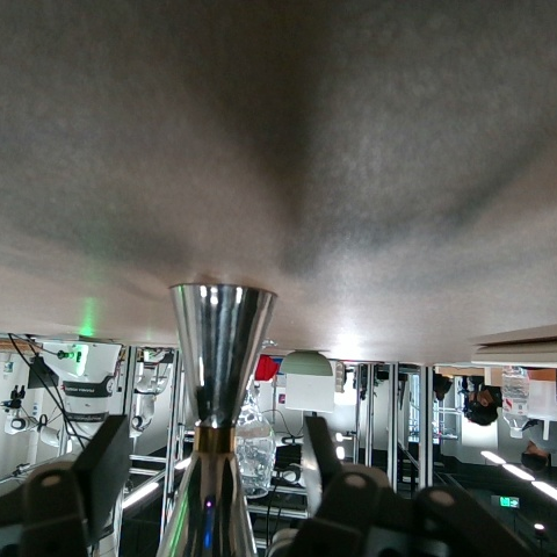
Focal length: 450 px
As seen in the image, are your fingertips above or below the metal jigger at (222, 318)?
below
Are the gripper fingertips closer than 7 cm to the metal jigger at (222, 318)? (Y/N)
Y
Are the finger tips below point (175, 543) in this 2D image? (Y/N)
N
